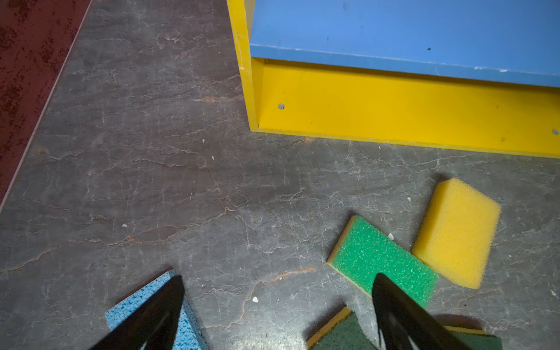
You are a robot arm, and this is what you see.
**Lateral offset, tool tip to the blue sponge near (189,337)?**
9.6 centimetres to the left

**Is the tool tip left of the yellow sponge near (456,235)? Write 1 for yes and 0 for no.**
1

**Advance the TCP 9 centimetres along its approach direction: would it remain short of the blue sponge near (189,337)? Write 1 for yes and 0 for no.**
0

**The bright green sponge near (366,254) right of the gripper? Write 1 for yes and 0 for no.**
1

**How far away along the pointing direction is the yellow sponge near (456,235) from the gripper fingertips?**
12.2 centimetres

